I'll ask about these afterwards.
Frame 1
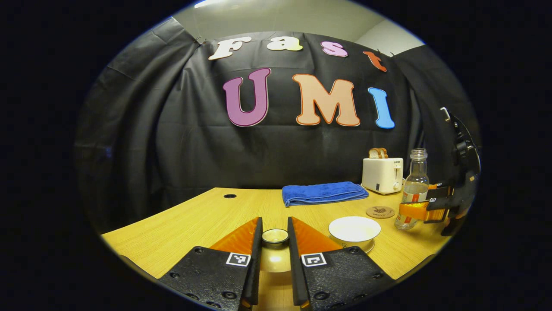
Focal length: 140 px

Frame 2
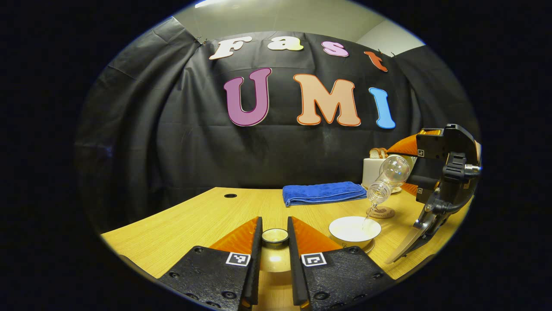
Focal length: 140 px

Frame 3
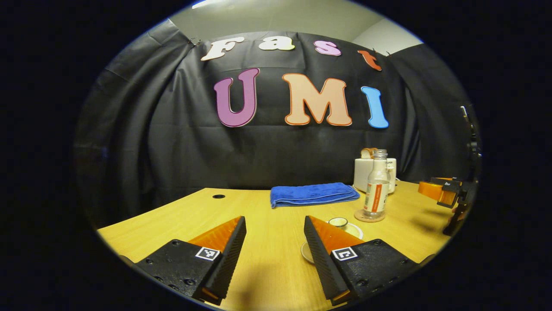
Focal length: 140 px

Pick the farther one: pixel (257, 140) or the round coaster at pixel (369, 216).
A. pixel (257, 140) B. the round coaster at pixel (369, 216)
A.

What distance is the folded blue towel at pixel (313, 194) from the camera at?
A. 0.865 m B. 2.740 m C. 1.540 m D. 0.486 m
D.

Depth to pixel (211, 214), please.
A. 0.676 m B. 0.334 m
B.

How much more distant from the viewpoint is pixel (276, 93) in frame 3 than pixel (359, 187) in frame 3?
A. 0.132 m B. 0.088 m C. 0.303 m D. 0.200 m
B.

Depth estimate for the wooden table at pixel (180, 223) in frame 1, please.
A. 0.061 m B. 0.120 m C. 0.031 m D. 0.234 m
D.

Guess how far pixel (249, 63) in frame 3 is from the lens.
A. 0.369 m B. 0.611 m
B.

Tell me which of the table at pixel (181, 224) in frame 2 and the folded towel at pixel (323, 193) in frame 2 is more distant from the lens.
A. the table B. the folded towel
B.

